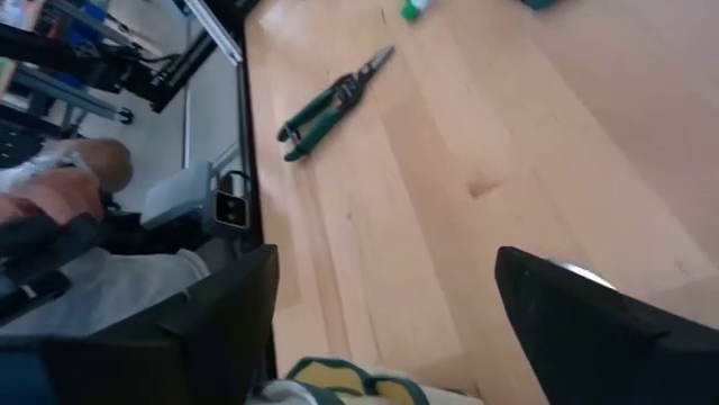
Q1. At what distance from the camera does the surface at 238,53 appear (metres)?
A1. 0.612m.

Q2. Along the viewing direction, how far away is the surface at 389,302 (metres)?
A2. 0.292m.

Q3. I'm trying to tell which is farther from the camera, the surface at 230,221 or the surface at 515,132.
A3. The surface at 230,221.

